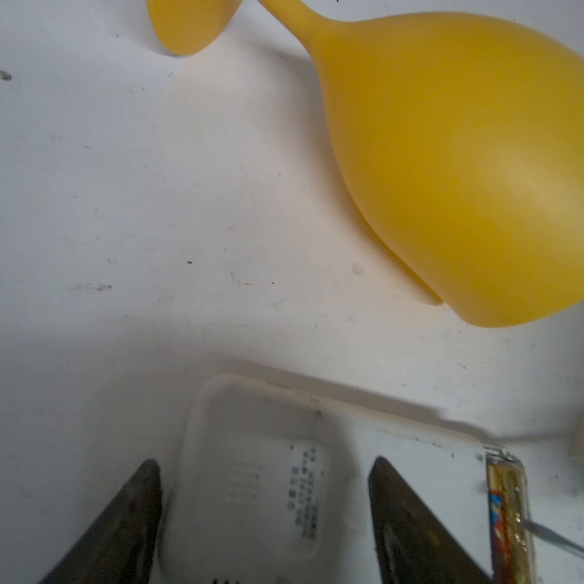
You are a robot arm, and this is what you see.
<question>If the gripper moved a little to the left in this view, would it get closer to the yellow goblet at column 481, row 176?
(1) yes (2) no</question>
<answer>2</answer>
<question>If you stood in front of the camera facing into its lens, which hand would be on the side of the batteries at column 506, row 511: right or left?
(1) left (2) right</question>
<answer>1</answer>
